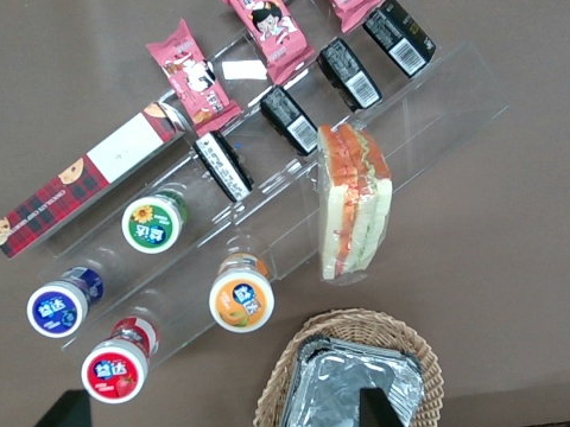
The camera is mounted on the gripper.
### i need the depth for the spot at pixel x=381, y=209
380 millimetres

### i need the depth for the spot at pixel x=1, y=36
557 millimetres

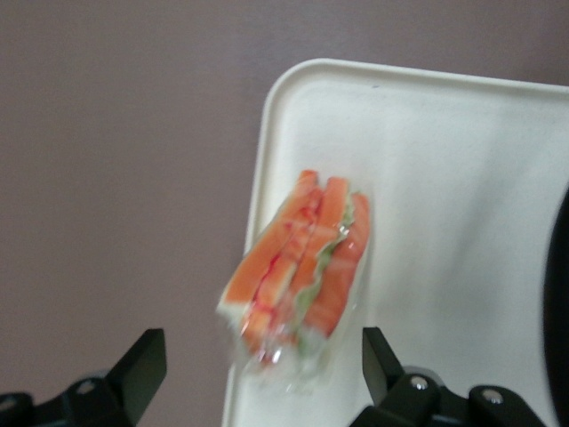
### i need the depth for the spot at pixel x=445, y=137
198 millimetres

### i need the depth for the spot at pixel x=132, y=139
240 millimetres

